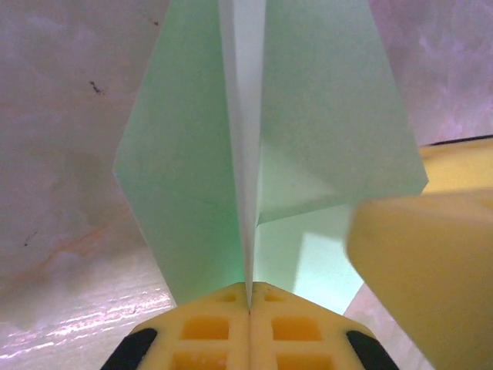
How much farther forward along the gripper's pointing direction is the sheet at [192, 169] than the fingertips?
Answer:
Approximately 3.5cm
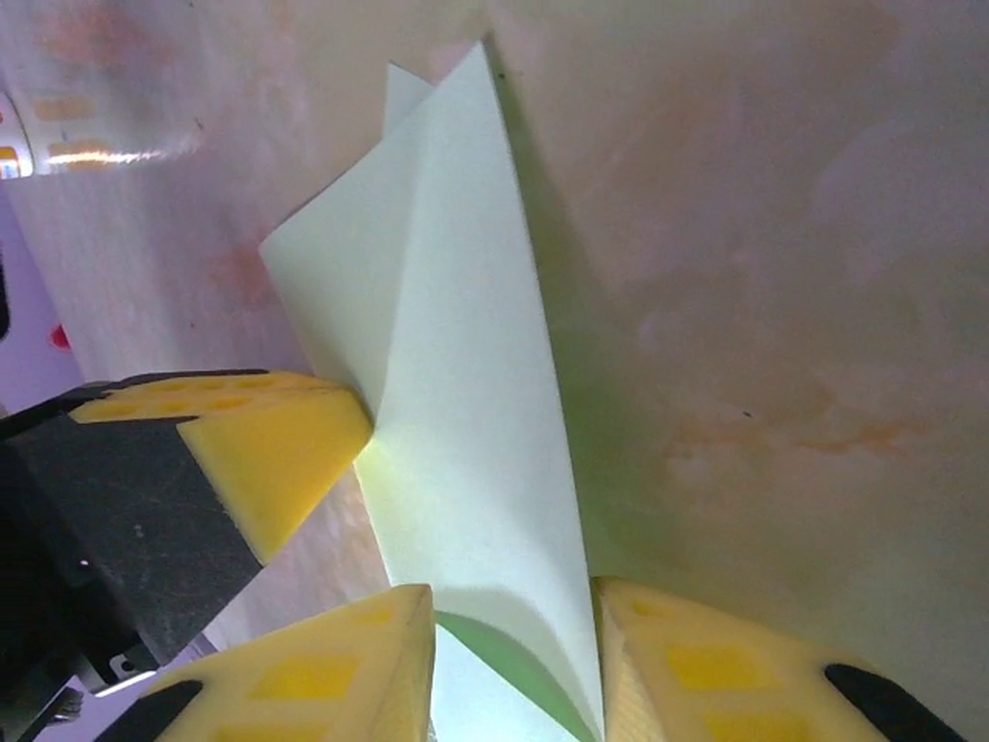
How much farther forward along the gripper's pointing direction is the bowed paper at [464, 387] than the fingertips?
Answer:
Approximately 3.3cm
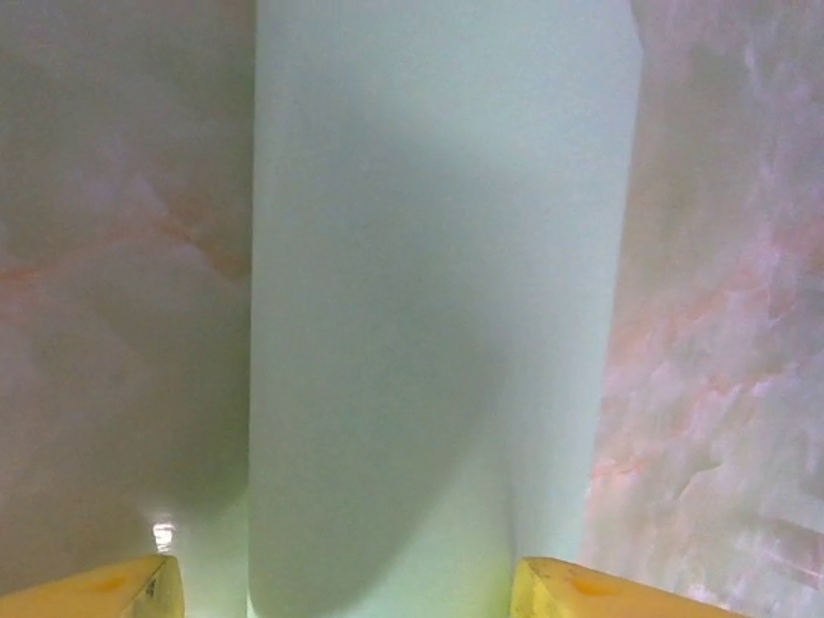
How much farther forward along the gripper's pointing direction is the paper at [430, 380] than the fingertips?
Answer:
Approximately 0.6cm
